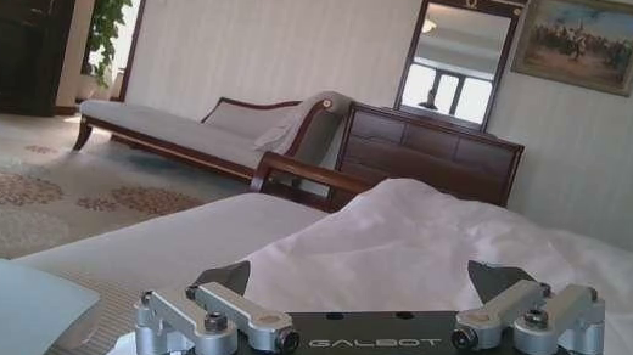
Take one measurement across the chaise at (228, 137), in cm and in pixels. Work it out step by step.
True span: about 184.0 cm
Opposite edges: (75, 143), (332, 133)
Span in the image = sqrt((332 - 75)^2 + (143 - 133)^2) = 257 px
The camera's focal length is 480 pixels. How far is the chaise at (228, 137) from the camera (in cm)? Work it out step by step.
Distance from the camera = focal length * true span / span in the image = 480 * 184.0 / 257 = 343.7 cm
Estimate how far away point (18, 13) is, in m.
3.862
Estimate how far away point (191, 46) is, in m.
3.970
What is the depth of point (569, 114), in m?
3.338
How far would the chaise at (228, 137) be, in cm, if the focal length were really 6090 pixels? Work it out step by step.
Distance from the camera = focal length * true span / span in the image = 6090 * 184.0 / 257 = 4360.2 cm
